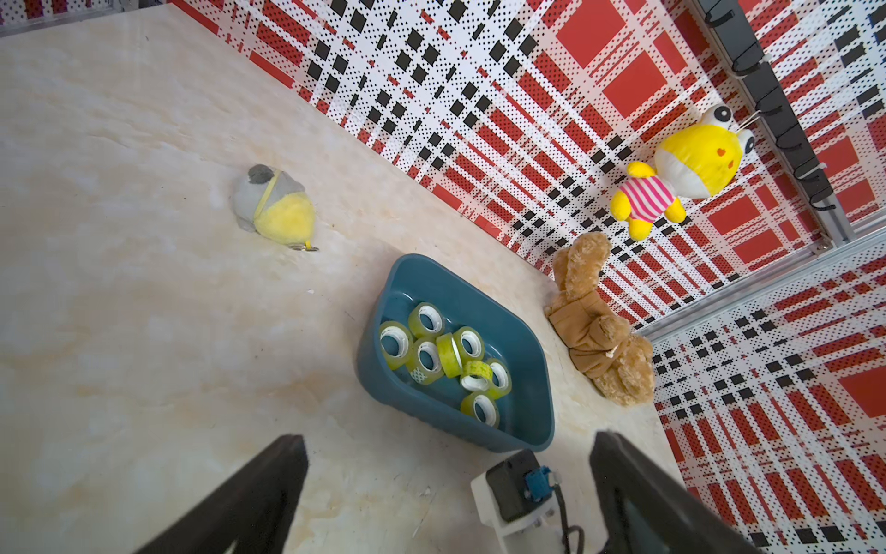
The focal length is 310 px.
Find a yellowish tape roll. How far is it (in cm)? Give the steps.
Location: (392, 329)
Edges: (389, 321), (403, 364)
Size in pixels = √((403 − 389)² + (364 − 321)²) = 45 px
Real size ≈ 4.8 cm
Depth = focal length × real size ÷ size in pixels = 310 × 4.8 ÷ 45 = 33.1 cm
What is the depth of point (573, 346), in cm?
59.4
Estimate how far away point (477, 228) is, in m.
0.653
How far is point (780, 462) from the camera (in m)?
0.597
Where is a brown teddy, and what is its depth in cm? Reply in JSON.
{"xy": [610, 354], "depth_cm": 53.8}
